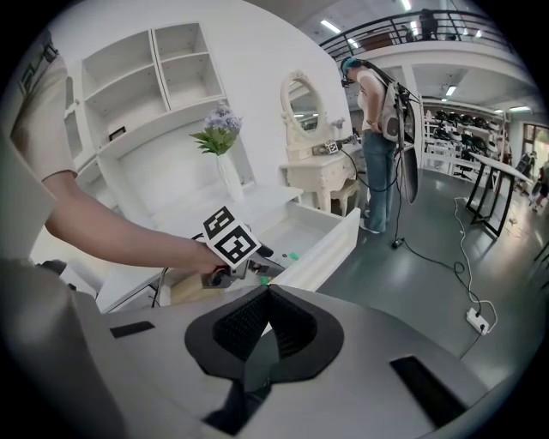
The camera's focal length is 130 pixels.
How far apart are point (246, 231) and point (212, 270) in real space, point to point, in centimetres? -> 11.5
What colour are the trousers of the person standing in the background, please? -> Blue
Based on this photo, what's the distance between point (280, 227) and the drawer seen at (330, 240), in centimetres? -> 26.8
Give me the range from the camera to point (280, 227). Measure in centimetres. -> 52.2
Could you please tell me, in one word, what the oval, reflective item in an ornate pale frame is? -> Mirror
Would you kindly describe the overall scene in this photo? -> This is a fisheye view of a spacious indoor room with white furniture along a curved white wall. An arm reaches in from the left holding a device with a black-and-white square marker, while another person stands further back wearing equipment on their back. Tables, cables and shelving can be seen on the right, with a railed upper level above.
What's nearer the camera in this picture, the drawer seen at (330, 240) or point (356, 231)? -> drawer seen at (330, 240)
